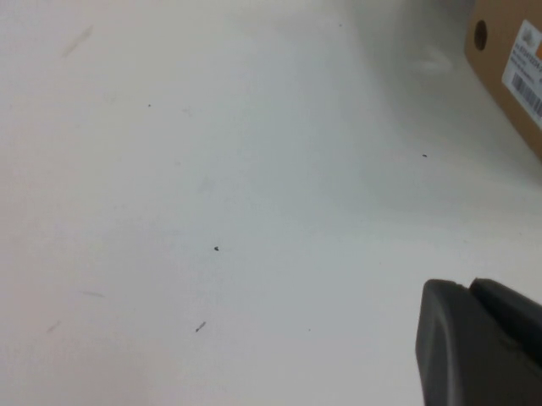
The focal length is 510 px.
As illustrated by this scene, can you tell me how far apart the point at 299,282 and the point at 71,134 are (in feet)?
0.639

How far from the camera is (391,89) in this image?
431mm

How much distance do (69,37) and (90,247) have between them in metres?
0.266

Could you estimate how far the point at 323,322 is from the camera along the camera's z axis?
0.252m

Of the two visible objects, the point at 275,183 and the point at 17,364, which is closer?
the point at 17,364

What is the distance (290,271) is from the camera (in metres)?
0.275

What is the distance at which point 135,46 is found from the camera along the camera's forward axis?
1.501 feet

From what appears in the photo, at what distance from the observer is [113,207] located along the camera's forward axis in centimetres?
30.3

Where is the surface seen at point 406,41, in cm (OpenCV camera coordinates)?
(13.5, -16.8, 50.2)

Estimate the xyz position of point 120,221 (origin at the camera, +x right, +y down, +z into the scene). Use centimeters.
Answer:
(-8.4, 0.4, 29.5)

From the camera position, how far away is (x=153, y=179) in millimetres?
324

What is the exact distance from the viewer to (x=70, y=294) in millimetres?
255

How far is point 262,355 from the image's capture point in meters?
0.236

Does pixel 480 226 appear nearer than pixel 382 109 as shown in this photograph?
Yes

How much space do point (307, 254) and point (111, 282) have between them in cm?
10.5

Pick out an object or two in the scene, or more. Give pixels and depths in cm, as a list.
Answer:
- white printed label [527, 71]: 37.8 cm
- brown shoe box [500, 58]: 41.4 cm
- white table [212, 186]: 32.3 cm

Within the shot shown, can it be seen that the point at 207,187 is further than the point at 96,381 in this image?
Yes

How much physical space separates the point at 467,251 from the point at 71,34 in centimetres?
38.5
